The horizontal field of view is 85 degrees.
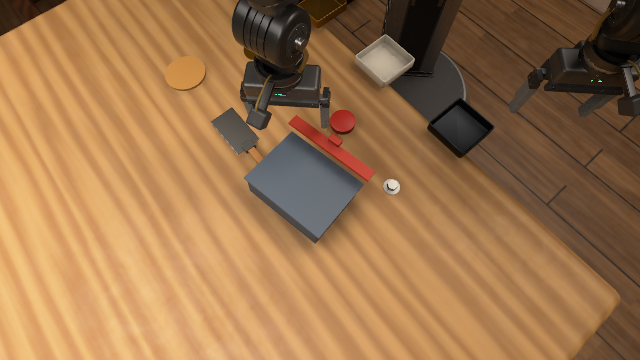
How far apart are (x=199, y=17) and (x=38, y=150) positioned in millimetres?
456

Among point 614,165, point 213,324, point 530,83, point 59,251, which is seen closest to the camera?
point 530,83

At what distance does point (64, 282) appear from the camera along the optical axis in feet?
2.050

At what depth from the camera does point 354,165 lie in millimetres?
608

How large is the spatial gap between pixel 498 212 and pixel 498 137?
40.97 inches

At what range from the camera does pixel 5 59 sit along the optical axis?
31.75 inches

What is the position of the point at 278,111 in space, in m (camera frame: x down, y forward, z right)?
(-0.146, 0.743, -0.088)

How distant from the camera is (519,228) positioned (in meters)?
0.644

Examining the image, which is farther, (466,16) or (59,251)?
(466,16)

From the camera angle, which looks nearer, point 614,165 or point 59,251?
point 59,251

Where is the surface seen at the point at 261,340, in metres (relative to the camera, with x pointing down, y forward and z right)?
(0.269, 0.585, -0.098)

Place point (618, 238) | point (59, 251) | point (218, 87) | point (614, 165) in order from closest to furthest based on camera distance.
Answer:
point (59, 251) < point (218, 87) < point (618, 238) < point (614, 165)

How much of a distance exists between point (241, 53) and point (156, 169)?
322 mm

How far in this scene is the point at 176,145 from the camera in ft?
2.357

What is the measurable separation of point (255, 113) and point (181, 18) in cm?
55.0

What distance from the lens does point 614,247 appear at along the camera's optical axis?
1.374 metres

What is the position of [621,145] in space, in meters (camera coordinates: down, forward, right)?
(-0.151, 1.529, 1.320)

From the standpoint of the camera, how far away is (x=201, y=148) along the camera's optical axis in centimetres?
71.5

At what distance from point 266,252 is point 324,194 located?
6.00 inches

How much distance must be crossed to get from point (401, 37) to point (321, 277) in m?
0.927

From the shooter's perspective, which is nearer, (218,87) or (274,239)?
(274,239)

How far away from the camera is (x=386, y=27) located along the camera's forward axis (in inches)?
46.23

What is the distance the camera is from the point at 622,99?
18.23 inches
